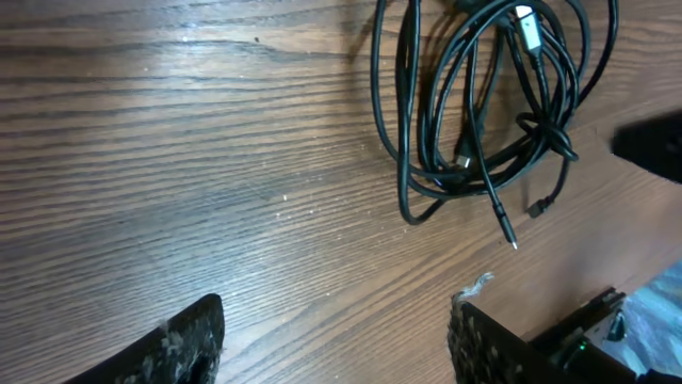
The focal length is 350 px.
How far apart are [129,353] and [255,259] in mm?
132

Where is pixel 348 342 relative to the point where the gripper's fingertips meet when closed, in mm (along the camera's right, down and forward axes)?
(6, 78, 163)

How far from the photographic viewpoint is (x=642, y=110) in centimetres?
36.2

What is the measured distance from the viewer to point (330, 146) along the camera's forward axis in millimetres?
191

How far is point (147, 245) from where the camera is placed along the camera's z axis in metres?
0.161

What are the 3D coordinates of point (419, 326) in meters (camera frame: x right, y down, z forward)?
(0.066, 0.115, 0.297)

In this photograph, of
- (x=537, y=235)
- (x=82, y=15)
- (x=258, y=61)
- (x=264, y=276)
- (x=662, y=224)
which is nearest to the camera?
(x=82, y=15)

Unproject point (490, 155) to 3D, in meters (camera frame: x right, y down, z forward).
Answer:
(0.113, -0.029, 0.263)

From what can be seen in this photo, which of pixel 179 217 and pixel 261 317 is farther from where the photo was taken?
pixel 261 317

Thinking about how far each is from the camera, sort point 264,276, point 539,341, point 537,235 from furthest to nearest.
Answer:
point 539,341 → point 537,235 → point 264,276

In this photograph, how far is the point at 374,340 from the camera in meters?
0.273

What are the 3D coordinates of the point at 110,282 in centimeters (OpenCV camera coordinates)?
(-10.7, 4.1, 15.8)

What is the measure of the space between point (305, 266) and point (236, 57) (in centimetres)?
12.3

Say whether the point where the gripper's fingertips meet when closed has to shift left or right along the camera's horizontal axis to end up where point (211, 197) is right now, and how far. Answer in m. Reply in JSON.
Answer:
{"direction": "left", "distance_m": 0.062}

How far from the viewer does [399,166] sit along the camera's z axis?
202 mm

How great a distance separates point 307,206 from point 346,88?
68 millimetres

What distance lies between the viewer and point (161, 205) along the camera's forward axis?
158mm

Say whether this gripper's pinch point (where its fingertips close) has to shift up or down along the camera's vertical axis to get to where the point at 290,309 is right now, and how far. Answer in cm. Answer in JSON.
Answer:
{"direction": "down", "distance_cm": 4.0}

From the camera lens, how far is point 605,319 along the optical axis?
1.537 feet

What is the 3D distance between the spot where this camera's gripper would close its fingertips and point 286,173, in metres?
0.102

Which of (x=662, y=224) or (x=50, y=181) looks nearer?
(x=50, y=181)

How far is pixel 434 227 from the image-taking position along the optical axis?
26.0 cm

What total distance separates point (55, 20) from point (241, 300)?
5.92 inches

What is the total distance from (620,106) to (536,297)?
219mm

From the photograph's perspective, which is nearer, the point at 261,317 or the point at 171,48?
the point at 171,48

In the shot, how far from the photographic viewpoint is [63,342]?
158mm

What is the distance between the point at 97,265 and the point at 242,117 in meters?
0.092
